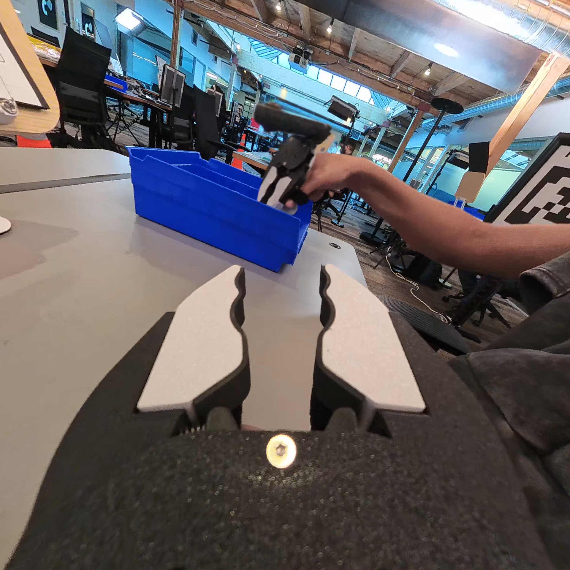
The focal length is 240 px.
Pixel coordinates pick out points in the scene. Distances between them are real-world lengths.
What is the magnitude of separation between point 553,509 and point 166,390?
0.989 feet

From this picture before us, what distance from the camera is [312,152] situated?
1.232 feet

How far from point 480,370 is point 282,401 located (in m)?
0.221

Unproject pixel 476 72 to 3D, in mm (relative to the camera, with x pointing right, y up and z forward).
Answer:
(2549, 2829, 3181)

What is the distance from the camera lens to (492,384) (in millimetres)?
243

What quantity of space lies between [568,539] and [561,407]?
88mm

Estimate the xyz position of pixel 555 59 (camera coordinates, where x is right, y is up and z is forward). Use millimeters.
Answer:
(3125, 2613, 2768)

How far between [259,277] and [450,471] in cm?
34.2

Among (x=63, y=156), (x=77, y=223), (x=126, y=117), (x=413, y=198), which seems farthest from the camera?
(x=126, y=117)

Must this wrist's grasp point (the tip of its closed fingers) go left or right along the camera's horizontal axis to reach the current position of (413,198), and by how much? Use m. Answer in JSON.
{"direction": "right", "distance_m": 0.222}

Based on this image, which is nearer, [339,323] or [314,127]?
[339,323]

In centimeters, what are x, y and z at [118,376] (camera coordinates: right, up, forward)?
(-4.7, -2.6, 6.8)

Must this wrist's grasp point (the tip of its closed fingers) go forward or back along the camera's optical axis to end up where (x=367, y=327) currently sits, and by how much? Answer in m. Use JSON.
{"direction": "back", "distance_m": 0.058}

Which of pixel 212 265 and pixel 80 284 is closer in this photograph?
pixel 80 284

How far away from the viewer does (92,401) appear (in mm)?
62

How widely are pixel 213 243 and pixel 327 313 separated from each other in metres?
0.350

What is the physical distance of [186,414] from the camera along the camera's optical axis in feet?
0.200

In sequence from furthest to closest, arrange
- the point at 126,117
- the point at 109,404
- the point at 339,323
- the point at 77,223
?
the point at 126,117 → the point at 77,223 → the point at 339,323 → the point at 109,404

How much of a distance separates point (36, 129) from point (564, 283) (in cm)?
61.8

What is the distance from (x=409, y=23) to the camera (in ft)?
9.848

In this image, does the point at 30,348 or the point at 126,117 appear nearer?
the point at 30,348

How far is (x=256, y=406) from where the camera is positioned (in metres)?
0.201

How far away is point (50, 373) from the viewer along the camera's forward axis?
0.554ft

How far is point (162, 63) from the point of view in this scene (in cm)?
332.2

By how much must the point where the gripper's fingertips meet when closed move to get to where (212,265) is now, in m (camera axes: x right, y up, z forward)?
(-0.108, 0.019, 0.216)

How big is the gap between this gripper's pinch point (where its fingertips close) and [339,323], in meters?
0.065

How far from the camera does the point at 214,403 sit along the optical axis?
0.215 ft
